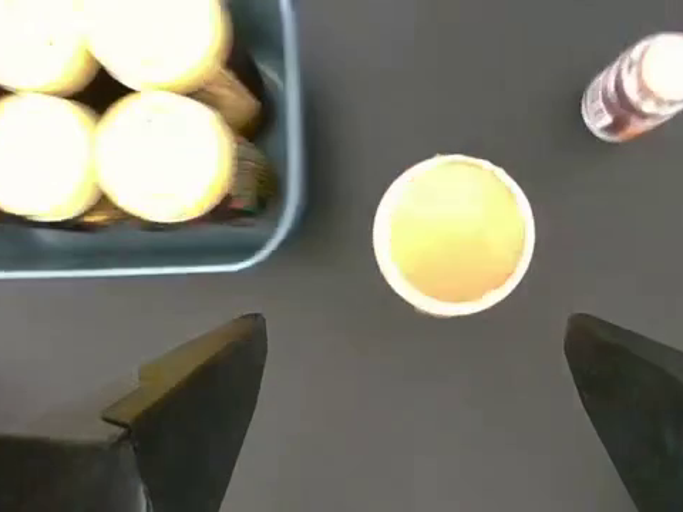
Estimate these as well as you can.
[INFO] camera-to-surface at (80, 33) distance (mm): 183
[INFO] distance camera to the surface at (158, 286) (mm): 293
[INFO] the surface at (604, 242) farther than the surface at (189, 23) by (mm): 87
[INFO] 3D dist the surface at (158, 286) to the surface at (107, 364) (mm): 59
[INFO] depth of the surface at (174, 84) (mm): 180
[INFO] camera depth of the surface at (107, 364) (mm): 296
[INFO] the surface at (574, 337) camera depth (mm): 100
